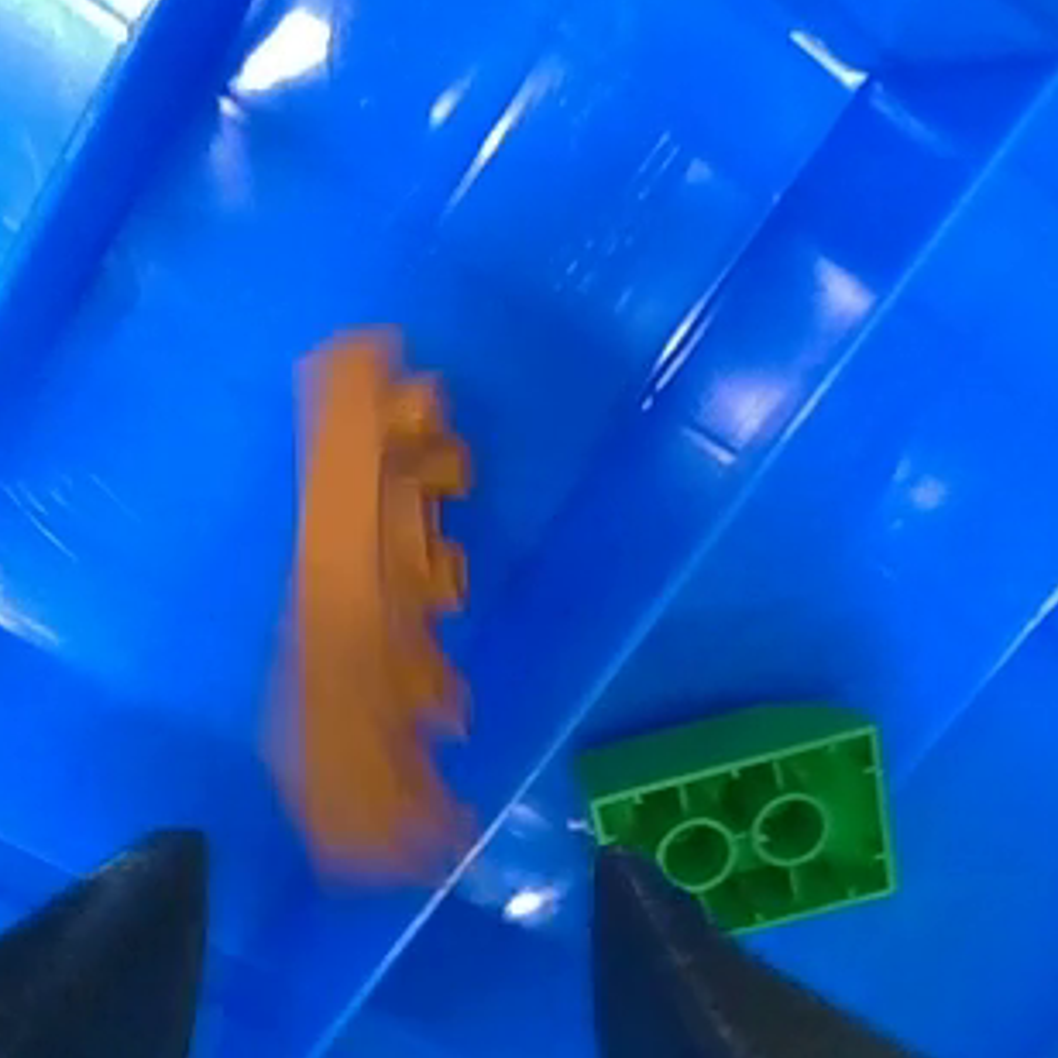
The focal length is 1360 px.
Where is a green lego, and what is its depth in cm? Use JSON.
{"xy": [760, 808], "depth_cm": 21.5}
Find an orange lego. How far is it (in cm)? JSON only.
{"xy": [369, 681], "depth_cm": 17.4}
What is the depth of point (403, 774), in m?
0.178
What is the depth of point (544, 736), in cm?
17.7
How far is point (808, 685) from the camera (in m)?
0.230
